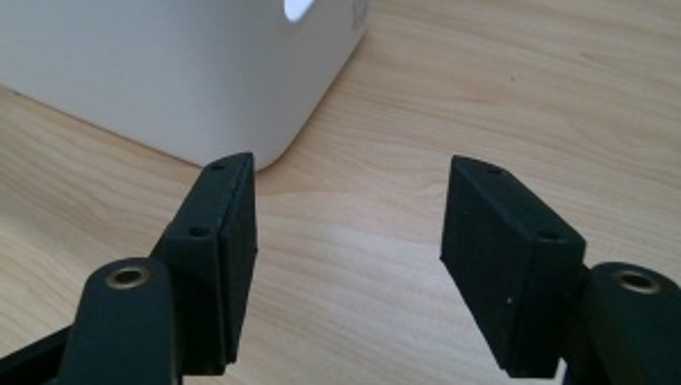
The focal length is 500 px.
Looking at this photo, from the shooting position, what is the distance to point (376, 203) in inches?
10.63

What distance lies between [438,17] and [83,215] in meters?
0.27

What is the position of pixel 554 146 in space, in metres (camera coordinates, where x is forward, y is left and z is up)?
(0.286, -0.120, 0.026)

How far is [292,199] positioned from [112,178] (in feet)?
0.36

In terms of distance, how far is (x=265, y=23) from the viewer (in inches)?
7.95

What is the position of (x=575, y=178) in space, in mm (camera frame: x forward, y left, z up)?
(274, -126, 8)

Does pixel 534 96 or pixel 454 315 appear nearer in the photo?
pixel 454 315

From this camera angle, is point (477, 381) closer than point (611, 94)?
Yes

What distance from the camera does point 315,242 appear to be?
0.26 metres

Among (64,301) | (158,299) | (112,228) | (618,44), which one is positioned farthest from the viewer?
(618,44)

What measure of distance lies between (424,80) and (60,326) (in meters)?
0.25

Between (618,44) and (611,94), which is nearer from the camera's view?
(611,94)

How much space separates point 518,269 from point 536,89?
261 mm

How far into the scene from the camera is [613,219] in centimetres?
25.9

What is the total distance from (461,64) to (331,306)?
0.18 meters

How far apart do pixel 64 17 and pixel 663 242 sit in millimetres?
299

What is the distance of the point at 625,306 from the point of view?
6.7cm

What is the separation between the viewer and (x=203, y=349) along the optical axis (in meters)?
0.08

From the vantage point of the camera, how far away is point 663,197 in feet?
0.87

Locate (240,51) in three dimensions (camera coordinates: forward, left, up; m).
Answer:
(0.202, 0.042, 0.059)

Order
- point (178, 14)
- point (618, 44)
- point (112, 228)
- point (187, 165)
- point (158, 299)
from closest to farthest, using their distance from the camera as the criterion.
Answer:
point (158, 299), point (178, 14), point (112, 228), point (187, 165), point (618, 44)

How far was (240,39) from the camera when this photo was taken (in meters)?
0.20

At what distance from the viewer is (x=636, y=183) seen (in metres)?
0.27
